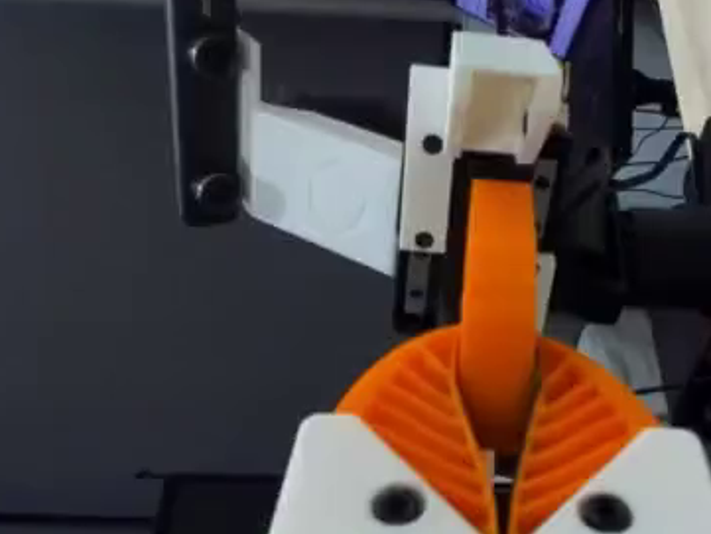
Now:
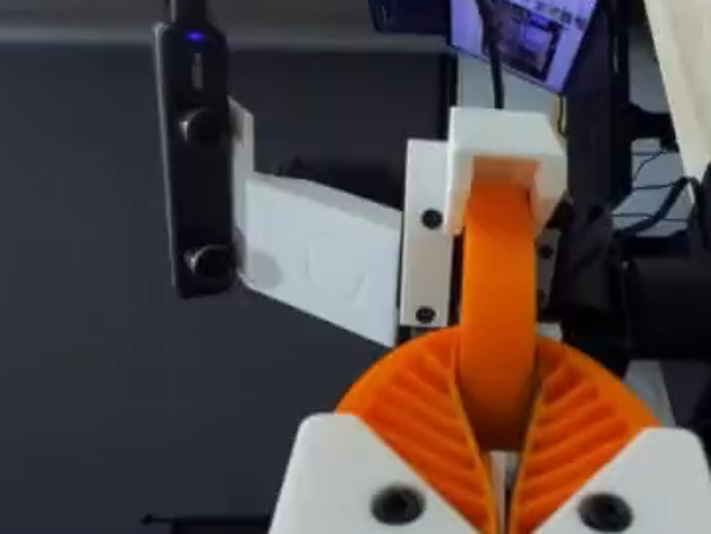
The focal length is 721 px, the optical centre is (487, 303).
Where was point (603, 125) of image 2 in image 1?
[606, 90]
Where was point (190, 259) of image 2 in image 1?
[196, 187]
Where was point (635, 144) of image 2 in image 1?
[636, 113]
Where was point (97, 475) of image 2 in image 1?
[92, 432]
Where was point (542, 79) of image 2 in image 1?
[547, 43]
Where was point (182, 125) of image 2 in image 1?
[190, 52]
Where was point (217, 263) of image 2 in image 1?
[223, 190]
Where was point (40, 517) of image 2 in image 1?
[35, 471]
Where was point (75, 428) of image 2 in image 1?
[71, 385]
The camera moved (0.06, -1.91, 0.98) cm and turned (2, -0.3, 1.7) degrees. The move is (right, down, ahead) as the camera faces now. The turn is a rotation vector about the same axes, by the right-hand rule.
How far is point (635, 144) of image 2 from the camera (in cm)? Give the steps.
Same point in image 1: (636, 113)
Lens distortion: small
With the camera's turn undone = (636, 113) rotated by (-2, 0.3, -1.7) degrees = (633, 135)
Shift in y = 135 − 144 = -9 px, too small to triangulate
Estimated depth ≈ 95.0 cm
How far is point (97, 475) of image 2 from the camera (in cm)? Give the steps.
Same point in image 1: (92, 432)
Lens distortion: small
With the camera's turn undone = (92, 432) rotated by (-2, 0.3, -1.7) degrees = (98, 469)
Shift in y = 469 − 475 = -6 px, too small to triangulate
Estimated depth ≈ 229.4 cm
